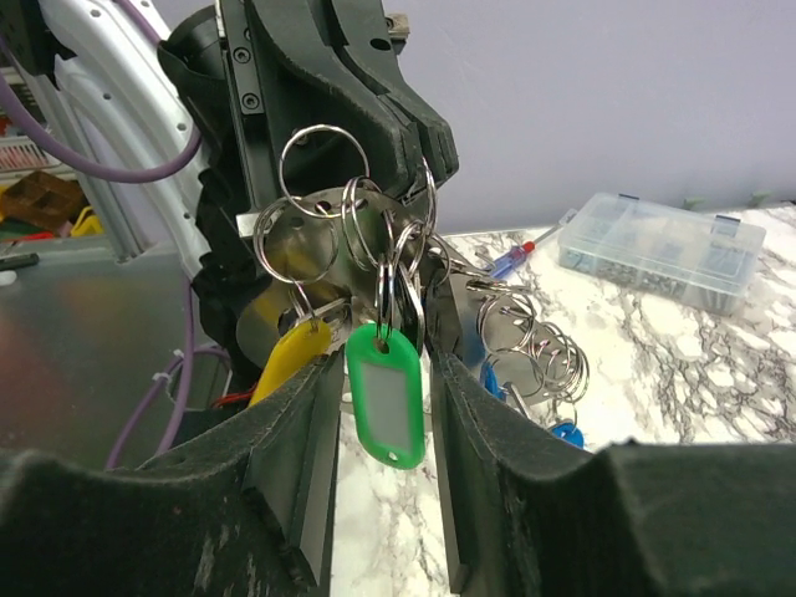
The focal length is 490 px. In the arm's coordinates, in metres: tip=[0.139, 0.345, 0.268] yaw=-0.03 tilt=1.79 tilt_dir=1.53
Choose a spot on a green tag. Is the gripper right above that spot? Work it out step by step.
Green tag: pixel (386, 396)
Going straight down, the gripper lands at: (382, 365)
Offset right in the image ≈ 0.002 m
Offset up in the image ≈ -0.017 m
Image right, in the arm's axes = (cos(yaw), sin(yaw)) = (cos(-0.03), sin(-0.03)) = (1.000, -0.030)
Image up, in the arm's axes = (-sin(yaw), cos(yaw)) = (0.030, 1.000)
Move = offset right * image right + offset up * image up = 0.002 * (1.000, -0.030) + (-0.017) * (0.030, 1.000) = (0.001, -0.017) m
Goal = tip + move = (0.139, 0.345) + (0.001, -0.017) = (0.140, 0.328) m
Length of the move = sqrt(0.001^2 + (-0.017)^2) = 0.017 m
Lined up (within 0.02 m)? 0.017 < 0.02, so yes
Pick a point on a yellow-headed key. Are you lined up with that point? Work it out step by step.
Yellow-headed key: pixel (287, 361)
Going straight down, the gripper lands at: (382, 365)
Offset right in the image ≈ -0.026 m
Offset up in the image ≈ -0.009 m
Image right, in the arm's axes = (cos(yaw), sin(yaw)) = (cos(-0.03), sin(-0.03)) = (1.000, -0.030)
Image up, in the arm's axes = (-sin(yaw), cos(yaw)) = (0.030, 1.000)
Move = offset right * image right + offset up * image up = -0.026 * (1.000, -0.030) + (-0.009) * (0.030, 1.000) = (-0.026, -0.008) m
Goal = tip + move = (0.139, 0.345) + (-0.026, -0.008) = (0.113, 0.337) m
Length of the move = sqrt((-0.026)^2 + (-0.008)^2) = 0.027 m
Lined up (within 0.02 m)? 0.027 >= 0.02, so no
